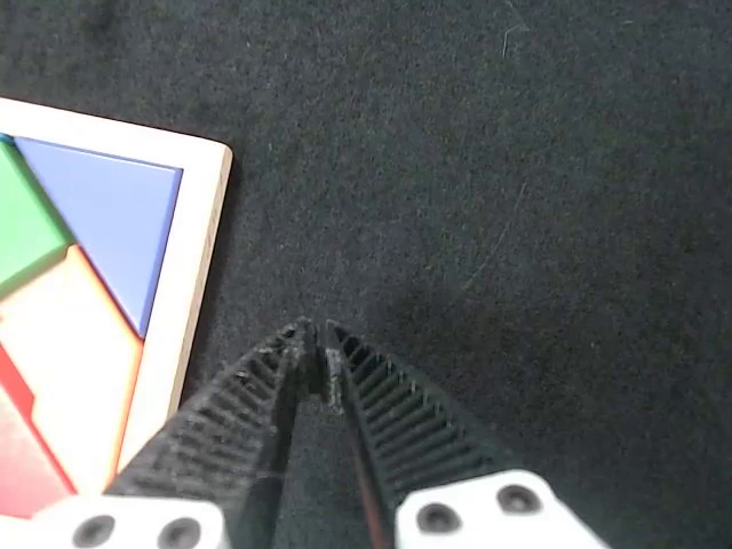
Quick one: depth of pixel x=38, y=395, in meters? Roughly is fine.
0.15 m.
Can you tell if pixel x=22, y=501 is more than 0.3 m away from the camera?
No.
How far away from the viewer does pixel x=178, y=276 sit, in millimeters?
146 mm.
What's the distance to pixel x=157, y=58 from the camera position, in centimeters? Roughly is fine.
15 cm.
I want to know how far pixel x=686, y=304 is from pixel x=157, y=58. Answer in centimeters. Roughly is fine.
17 cm.
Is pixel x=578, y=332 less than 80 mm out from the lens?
No.
